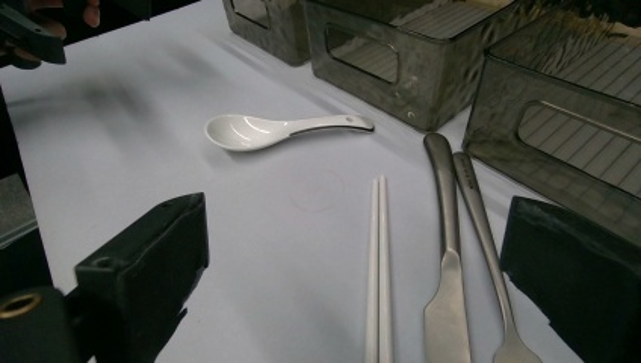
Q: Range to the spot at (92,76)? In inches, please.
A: About 15.9 inches.
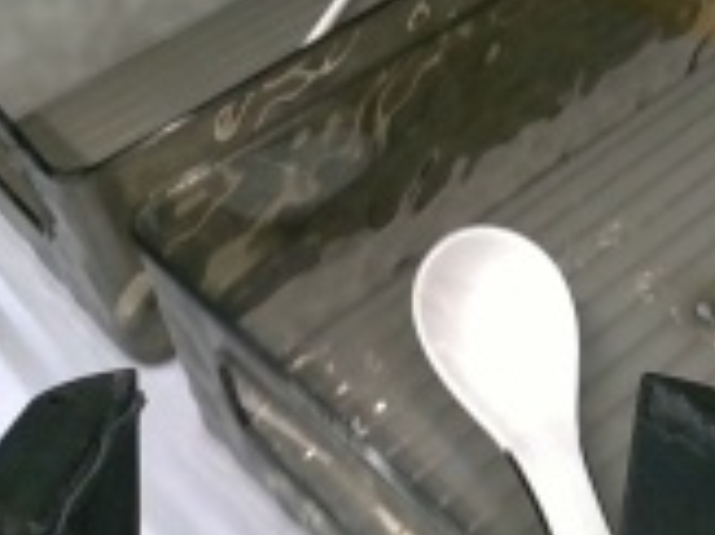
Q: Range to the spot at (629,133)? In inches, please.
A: About 13.3 inches.
